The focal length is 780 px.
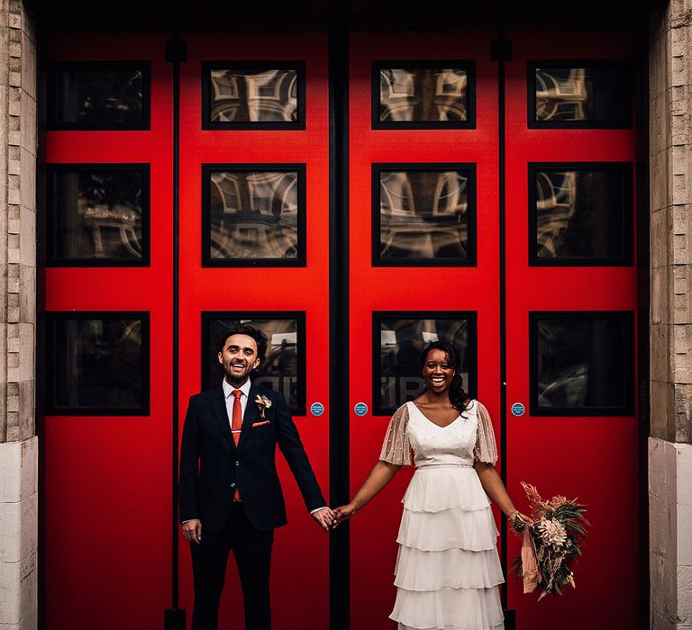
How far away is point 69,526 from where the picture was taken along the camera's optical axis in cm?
495

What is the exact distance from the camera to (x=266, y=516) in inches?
164

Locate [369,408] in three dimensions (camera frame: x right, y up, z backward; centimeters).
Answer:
(15, -59, -493)

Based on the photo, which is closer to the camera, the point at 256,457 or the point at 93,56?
the point at 256,457

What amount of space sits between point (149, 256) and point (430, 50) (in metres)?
2.22

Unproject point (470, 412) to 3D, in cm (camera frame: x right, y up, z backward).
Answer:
(68, -53, -427)

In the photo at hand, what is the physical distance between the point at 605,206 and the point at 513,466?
176cm

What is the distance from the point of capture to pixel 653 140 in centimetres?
474

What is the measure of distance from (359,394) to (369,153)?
60.5 inches

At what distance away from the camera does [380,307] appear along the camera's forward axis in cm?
498

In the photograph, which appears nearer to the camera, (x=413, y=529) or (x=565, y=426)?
(x=413, y=529)

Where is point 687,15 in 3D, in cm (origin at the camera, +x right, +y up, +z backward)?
(198, 174, -456)

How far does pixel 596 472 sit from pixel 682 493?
0.64 meters

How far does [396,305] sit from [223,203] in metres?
1.29

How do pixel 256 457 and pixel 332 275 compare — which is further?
pixel 332 275

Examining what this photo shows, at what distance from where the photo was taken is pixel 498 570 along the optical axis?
4195mm

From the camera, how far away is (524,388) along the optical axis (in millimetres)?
4938

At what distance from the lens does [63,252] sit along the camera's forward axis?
16.5 ft

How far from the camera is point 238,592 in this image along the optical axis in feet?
16.2

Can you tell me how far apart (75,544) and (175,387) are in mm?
1172

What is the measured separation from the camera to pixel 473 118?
5.02 metres
